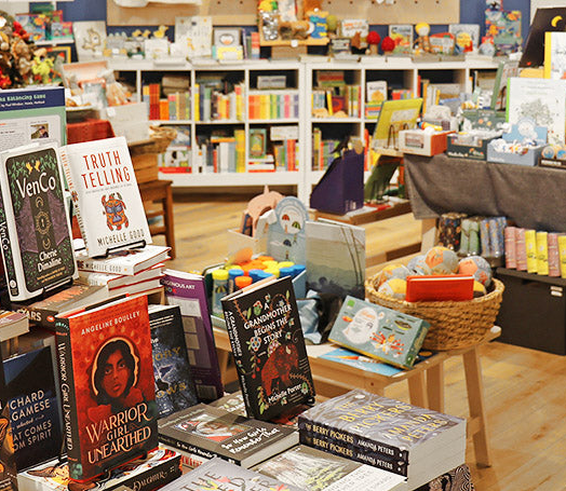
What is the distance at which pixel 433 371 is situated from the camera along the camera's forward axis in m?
3.53

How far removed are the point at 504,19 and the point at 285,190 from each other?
7.96 ft

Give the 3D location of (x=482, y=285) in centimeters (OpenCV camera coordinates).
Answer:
(65, 13, 353)

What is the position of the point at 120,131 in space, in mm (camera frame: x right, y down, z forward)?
(-1008, -712, 6797)

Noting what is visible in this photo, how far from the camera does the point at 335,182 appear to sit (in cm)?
481

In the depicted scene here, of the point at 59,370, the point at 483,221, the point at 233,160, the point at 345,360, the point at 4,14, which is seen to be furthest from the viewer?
the point at 233,160

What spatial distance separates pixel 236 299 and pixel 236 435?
280 millimetres

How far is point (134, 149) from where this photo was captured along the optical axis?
6.88 metres

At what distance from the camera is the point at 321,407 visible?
2360mm

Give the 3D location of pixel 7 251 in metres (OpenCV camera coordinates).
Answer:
(-0.56, 0.01, 2.27)

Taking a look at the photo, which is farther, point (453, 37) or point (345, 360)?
point (453, 37)

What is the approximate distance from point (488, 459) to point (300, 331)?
1982 mm

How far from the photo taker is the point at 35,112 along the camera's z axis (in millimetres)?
2634

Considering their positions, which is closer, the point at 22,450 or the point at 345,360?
the point at 22,450

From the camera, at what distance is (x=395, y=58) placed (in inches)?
354

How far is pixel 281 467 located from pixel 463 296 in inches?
53.4

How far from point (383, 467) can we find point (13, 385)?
0.75m

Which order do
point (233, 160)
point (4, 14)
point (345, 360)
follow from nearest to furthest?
point (345, 360) < point (4, 14) < point (233, 160)

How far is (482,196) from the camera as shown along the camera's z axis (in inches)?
218

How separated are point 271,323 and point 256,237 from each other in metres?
1.17

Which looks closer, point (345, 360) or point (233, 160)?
point (345, 360)

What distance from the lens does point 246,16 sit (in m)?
9.23

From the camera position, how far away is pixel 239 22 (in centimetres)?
924
